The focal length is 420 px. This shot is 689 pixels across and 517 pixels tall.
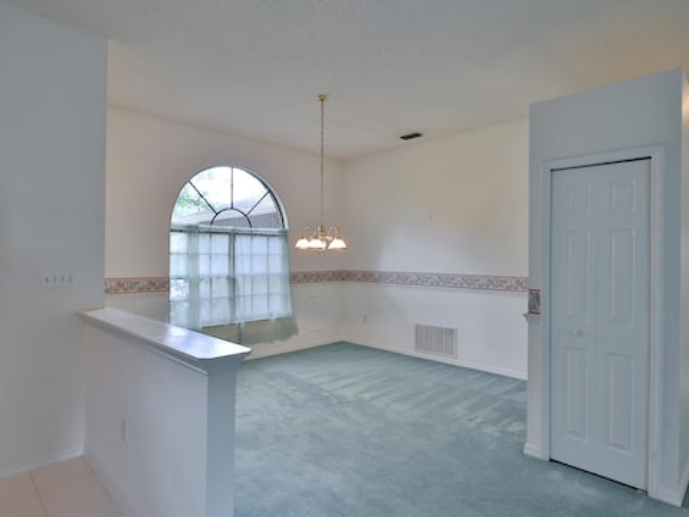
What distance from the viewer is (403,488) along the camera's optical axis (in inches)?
100

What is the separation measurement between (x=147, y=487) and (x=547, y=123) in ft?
10.7

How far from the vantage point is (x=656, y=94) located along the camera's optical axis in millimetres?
2552

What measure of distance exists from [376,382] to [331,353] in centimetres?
143

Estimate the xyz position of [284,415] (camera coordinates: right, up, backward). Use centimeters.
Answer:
(-53, -137, -365)

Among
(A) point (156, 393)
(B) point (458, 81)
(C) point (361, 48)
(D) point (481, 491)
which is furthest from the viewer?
(B) point (458, 81)

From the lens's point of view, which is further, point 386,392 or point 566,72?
point 386,392

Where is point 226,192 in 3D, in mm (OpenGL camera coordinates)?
(-1538, 859, -5410)

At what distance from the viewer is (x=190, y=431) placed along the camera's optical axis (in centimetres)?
171

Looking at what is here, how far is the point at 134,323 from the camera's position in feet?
7.76

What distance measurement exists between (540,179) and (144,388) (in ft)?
9.24

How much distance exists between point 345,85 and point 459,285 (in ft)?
9.55

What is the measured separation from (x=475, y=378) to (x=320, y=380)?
5.82ft

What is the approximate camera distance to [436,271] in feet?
18.7

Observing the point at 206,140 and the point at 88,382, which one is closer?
the point at 88,382

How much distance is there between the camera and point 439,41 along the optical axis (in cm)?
302

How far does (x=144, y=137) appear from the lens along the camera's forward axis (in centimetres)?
456

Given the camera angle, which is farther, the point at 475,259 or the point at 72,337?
the point at 475,259

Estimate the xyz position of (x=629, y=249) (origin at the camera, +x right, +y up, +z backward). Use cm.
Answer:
(174, 5, -266)

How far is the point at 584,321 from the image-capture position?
9.28 feet

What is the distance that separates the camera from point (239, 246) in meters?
5.48

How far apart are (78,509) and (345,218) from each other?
17.3 feet

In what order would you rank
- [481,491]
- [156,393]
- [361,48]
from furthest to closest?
[361,48] > [481,491] > [156,393]
